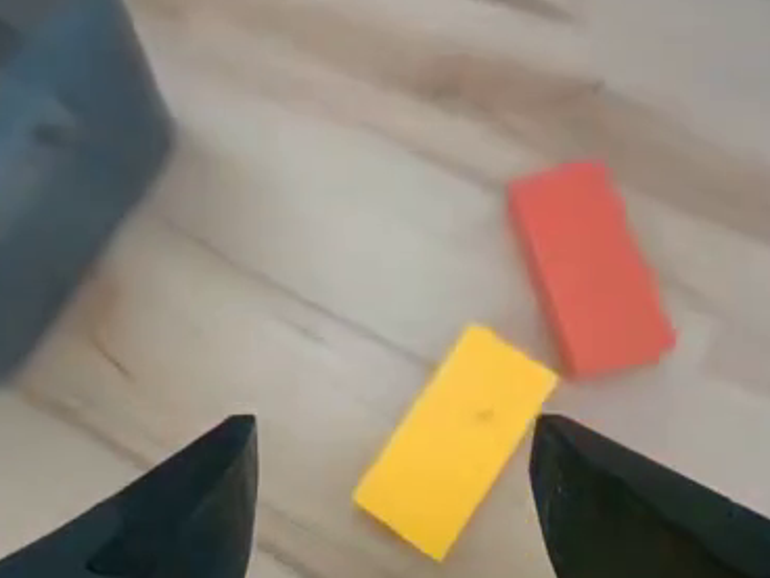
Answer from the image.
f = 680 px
In this picture, the yellow block near (459, 440) is positioned, with respect to the red block near (593, 267), to the left.
The answer for where the yellow block near (459, 440) is vertically in the image relative to the red block near (593, 267) is down.
